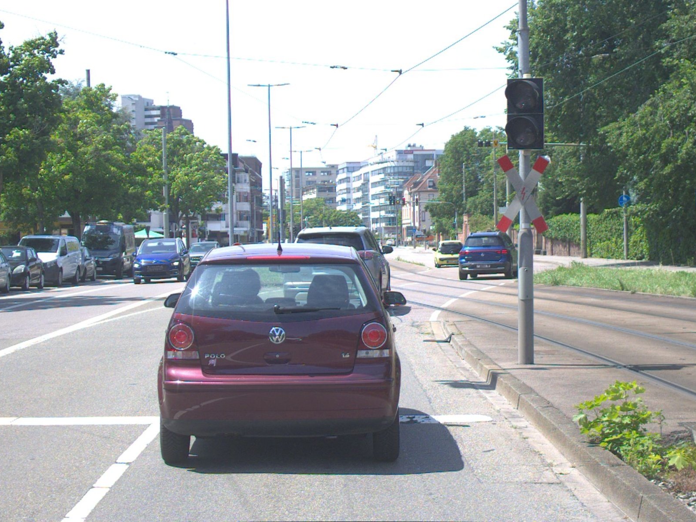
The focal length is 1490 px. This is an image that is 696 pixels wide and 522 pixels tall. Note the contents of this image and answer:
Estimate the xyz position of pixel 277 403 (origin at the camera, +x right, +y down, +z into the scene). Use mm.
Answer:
(-430, 862, 9120)

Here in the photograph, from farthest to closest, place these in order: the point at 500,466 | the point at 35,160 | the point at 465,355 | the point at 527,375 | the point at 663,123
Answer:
1. the point at 35,160
2. the point at 663,123
3. the point at 465,355
4. the point at 527,375
5. the point at 500,466

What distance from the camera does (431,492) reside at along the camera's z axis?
355 inches

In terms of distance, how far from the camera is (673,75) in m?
56.6

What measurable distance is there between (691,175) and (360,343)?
46.3 meters

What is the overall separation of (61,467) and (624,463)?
3666 mm

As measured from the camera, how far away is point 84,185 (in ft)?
220

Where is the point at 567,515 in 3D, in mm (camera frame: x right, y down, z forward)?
(1221, 1404, 8288)

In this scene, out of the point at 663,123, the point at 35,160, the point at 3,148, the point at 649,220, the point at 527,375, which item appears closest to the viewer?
the point at 527,375

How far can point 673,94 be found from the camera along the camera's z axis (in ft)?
180

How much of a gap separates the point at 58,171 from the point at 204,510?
198 ft

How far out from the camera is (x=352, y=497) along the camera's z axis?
8.89 meters

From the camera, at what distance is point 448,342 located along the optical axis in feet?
69.2

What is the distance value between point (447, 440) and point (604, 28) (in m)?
48.3

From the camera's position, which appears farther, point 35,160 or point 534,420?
point 35,160

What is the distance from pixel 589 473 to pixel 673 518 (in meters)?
2.26

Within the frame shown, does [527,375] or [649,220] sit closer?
[527,375]

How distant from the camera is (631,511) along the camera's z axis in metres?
8.31

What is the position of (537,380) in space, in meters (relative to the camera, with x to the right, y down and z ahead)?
(1.82, 1.14, 14.37)

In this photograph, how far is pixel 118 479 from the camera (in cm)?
945

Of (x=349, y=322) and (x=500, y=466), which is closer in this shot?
(x=349, y=322)

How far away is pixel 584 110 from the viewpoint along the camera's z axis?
201 ft

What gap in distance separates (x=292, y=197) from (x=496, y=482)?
4486cm
